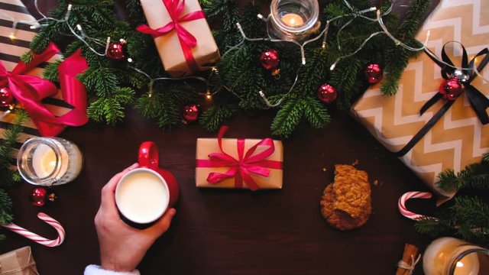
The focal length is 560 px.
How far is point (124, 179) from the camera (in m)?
0.847
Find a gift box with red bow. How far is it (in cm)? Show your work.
Location: (239, 163)
Opposite edges: (196, 161), (281, 165)
Apparent span = sqrt((281 - 196)^2 + (165 - 161)^2) = 85 px
Physical span: about 13.4 cm
Depth = focal length * physical span / apparent span = 560 * 13.4 / 85 = 88.3 cm
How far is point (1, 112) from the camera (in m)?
0.941
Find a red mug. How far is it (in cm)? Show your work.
Location: (153, 165)
Opposite edges: (141, 143), (177, 199)
Apparent span = sqrt((177 - 141)^2 + (199 - 143)^2) = 67 px
Physical span: about 10.2 cm
Depth = focal length * physical span / apparent span = 560 * 10.2 / 67 = 85.3 cm
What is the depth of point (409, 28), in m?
0.858
